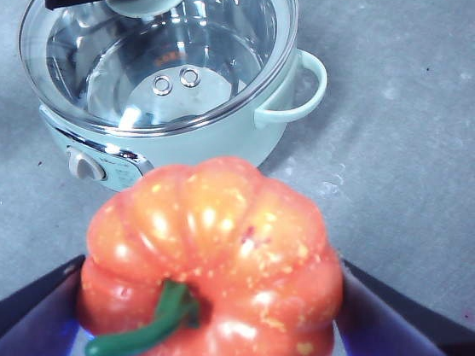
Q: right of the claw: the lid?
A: Nope
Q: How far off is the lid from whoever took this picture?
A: The lid sits about 472 mm away.
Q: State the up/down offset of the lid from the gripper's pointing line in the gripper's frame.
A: Approximately 39 mm up.
